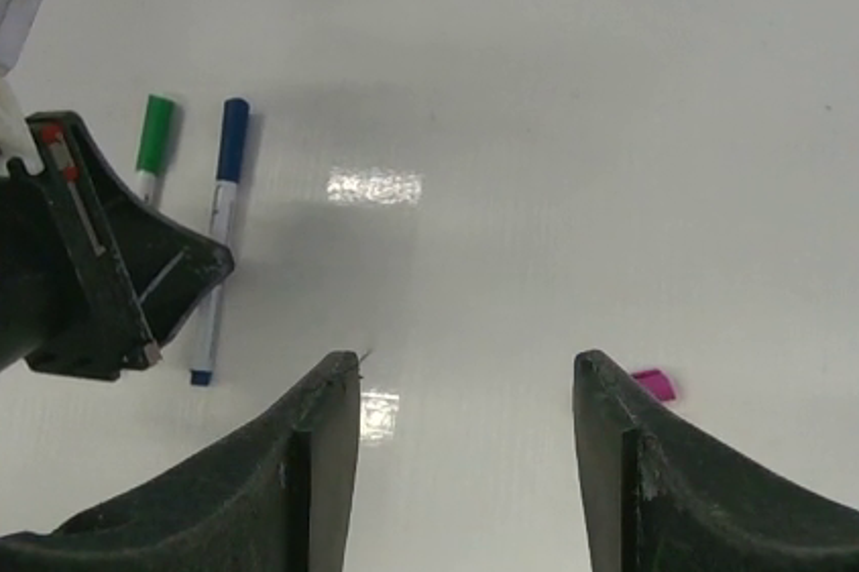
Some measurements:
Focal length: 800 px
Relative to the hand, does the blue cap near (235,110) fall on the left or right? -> Left
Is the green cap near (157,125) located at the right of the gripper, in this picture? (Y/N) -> N
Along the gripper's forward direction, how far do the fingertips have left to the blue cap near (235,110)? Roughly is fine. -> 0.23 m
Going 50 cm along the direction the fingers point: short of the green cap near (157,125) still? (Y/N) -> N
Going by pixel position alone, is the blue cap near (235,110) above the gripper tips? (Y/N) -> Y
